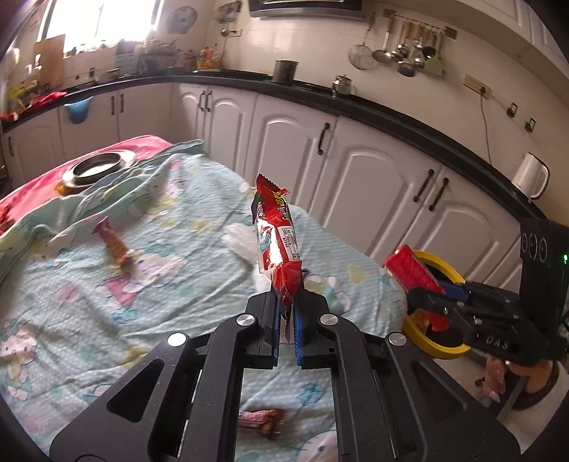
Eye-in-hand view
Q: what depth is pixel (186,195) at
Reply in plain English.
A: It's roughly 34.9 cm from the lens.
Q: Who's closer to the camera, pixel (390,338) or pixel (329,401)? Reply in plain English.
A: I'd say pixel (390,338).
Q: What is the distance between the camera and pixel (270,137)? Reply in plain English.
A: Its depth is about 91.1 cm.
Q: Quick one: pixel (194,163) or pixel (317,267), which is farther out from the camera? Reply in plain English.
A: That's pixel (194,163).
Q: What is the distance between the camera and pixel (354,193)? Reply in plain English.
A: The camera is 78.6 cm from pixel (354,193).
